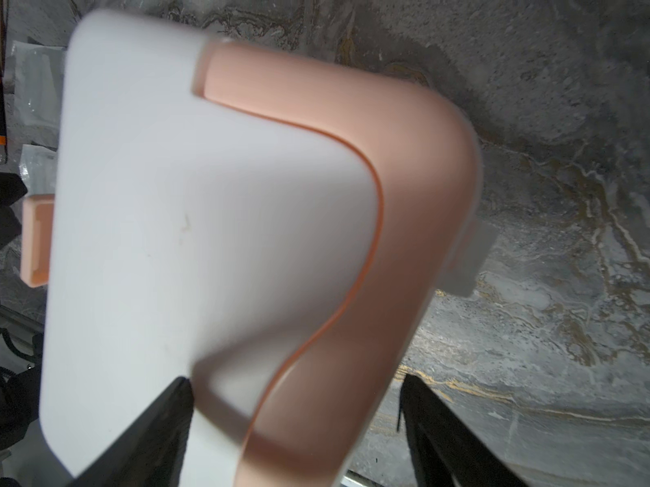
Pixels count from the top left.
In terms of distance to the camera, between the peach handle @ <409, 147> and the spot at pixel <459, 318> the larger belongs to the spot at pixel <459, 318>.
The spot at pixel <535, 259> is at a depth of 19.2 cm.
Of the spot at pixel <353, 52> and the spot at pixel <224, 119>, the more remote from the camera is the spot at pixel <353, 52>.
Measured from the camera, the spot at pixel <158, 140> is 7.8 cm away.
The distance from the camera to the spot at pixel <189, 267> is 8.3 cm.
The z-distance from the camera to the spot at pixel <107, 92> is 8.1 cm.
